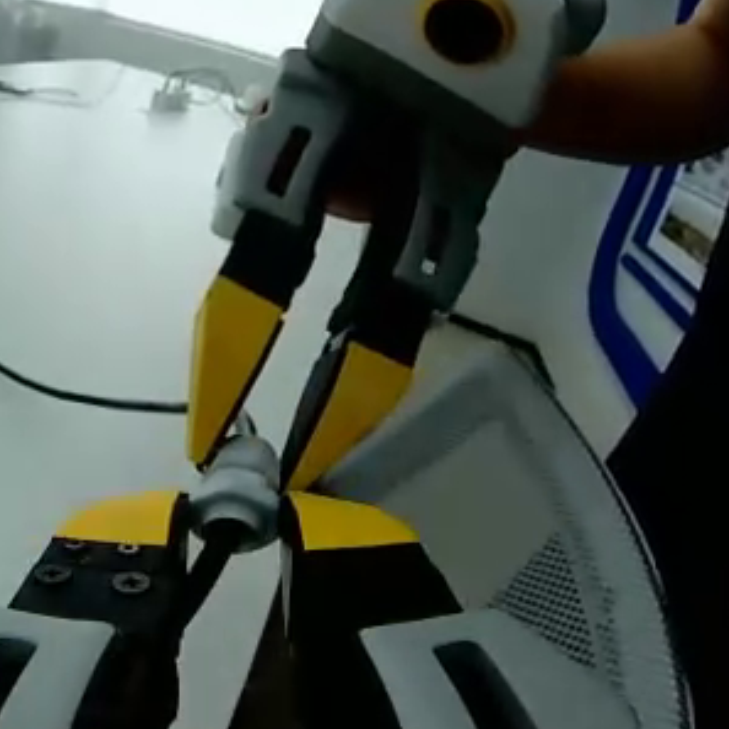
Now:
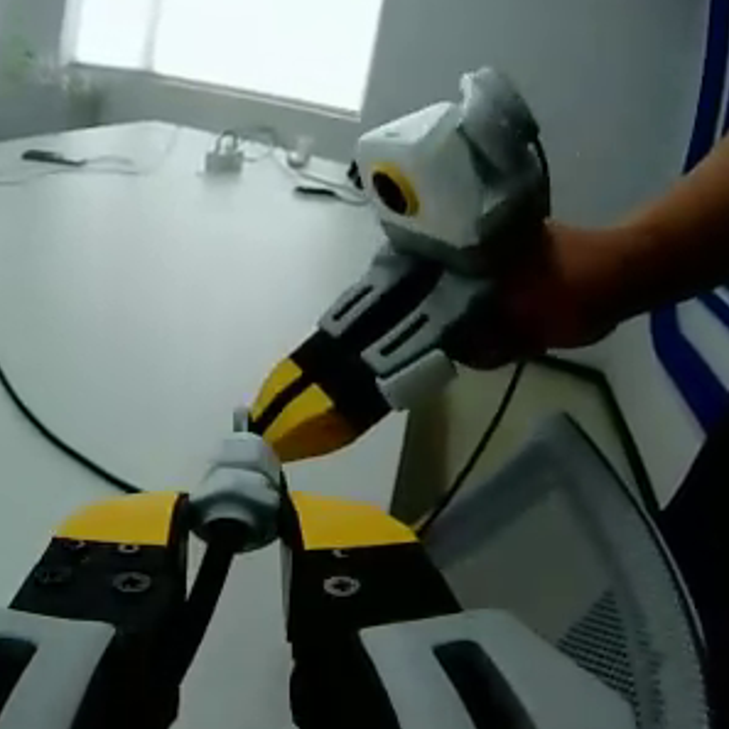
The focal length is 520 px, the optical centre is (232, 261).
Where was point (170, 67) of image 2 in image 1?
[125, 9]
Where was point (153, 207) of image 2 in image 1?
[96, 138]
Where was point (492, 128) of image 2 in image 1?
moved
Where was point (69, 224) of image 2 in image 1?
[11, 149]
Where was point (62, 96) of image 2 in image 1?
[14, 31]
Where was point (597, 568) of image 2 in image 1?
[542, 504]
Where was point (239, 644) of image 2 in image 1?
hidden
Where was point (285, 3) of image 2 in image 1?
out of view
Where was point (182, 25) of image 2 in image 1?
out of view
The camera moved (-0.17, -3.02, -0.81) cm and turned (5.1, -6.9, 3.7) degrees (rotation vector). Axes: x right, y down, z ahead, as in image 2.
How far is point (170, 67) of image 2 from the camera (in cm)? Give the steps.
Same point in image 1: (125, 9)
Lens distortion: too large to triangulate
Depth by eye ≈ 280.5 cm
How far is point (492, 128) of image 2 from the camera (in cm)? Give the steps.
Same point in image 1: it moved, so can't triangulate
Depth by eye ≈ 19.1 cm
